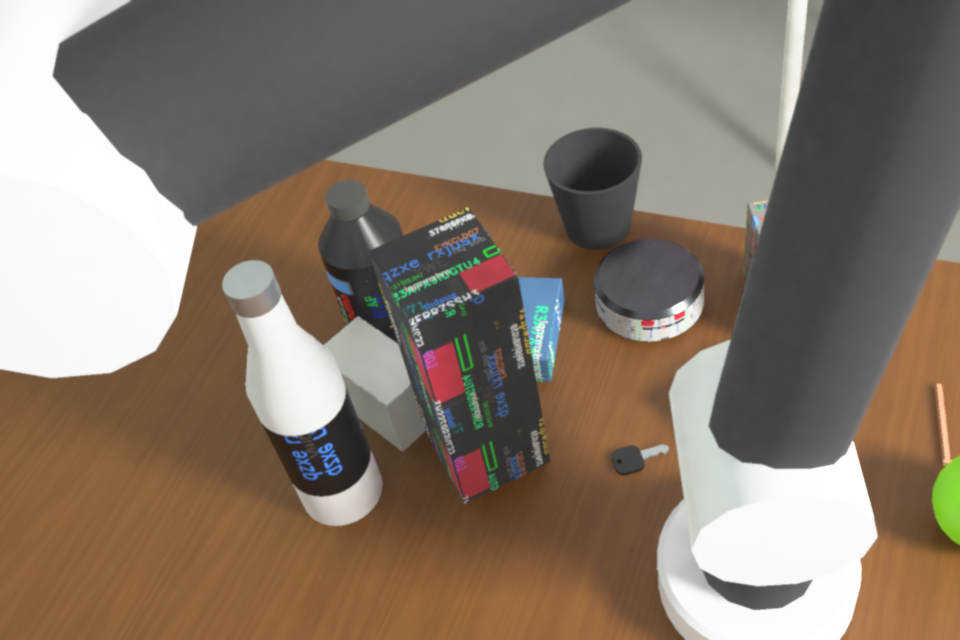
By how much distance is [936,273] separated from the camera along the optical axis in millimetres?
863

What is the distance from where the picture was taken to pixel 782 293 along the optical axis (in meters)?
0.474

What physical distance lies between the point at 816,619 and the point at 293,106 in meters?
0.486

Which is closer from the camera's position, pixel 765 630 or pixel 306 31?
pixel 306 31

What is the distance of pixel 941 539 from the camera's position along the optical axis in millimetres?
721

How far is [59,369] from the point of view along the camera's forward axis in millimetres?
376

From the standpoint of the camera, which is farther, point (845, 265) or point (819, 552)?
point (819, 552)

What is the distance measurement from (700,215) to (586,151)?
39.70 inches

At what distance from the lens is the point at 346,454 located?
0.741m

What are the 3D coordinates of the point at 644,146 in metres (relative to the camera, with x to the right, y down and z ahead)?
(0.301, -0.318, 2.026)

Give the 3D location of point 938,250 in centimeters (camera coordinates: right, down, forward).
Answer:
(18.8, -2.9, 45.4)

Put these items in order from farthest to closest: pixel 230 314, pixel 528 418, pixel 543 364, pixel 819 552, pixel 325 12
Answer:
pixel 230 314
pixel 543 364
pixel 528 418
pixel 819 552
pixel 325 12

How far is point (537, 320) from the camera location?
853mm

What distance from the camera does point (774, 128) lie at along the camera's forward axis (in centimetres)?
200.7

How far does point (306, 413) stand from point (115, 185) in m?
0.378

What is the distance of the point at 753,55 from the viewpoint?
2.149 meters

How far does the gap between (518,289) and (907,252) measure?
0.874 ft
